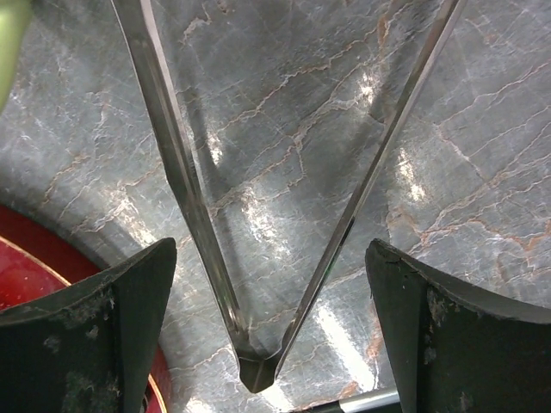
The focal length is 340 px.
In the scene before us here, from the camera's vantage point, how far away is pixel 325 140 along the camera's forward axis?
0.495ft

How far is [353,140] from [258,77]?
4.9cm

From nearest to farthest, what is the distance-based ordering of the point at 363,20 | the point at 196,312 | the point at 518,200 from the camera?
the point at 363,20 → the point at 518,200 → the point at 196,312

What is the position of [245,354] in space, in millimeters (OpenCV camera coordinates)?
(-17, 90, 206)

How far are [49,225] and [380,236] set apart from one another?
182 mm

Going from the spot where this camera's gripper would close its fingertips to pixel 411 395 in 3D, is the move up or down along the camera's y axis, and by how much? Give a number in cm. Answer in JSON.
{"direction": "down", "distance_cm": 4.1}

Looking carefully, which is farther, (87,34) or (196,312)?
(196,312)

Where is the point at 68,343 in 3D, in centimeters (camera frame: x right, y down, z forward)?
(-4.5, 3.0, 7.3)

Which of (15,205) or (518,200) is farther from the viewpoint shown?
(15,205)

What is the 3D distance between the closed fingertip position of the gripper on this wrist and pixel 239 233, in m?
0.03

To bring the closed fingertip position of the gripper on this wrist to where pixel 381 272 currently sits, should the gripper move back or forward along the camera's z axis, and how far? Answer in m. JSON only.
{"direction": "back", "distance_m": 0.020}

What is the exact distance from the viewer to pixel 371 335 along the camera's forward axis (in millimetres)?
195

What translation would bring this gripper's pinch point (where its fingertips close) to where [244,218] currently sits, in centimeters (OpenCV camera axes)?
(-1.3, -1.2, 2.3)

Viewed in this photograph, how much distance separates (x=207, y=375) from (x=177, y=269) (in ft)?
0.28

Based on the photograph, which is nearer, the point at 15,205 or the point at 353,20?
the point at 353,20

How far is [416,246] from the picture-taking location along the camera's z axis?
16.7 cm

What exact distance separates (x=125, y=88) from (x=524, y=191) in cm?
18.6

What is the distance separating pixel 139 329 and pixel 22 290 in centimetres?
15.0

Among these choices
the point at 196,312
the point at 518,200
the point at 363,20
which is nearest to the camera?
the point at 363,20

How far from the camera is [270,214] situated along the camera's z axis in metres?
0.17

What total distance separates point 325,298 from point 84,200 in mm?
141

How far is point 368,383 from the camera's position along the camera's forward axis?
0.21m

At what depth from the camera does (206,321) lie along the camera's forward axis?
0.677 feet

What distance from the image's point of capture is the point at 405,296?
0.11 metres

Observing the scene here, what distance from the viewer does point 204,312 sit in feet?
0.67

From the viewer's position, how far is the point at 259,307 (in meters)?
0.20

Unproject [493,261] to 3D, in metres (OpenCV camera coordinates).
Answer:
(0.109, 0.026, 0.165)
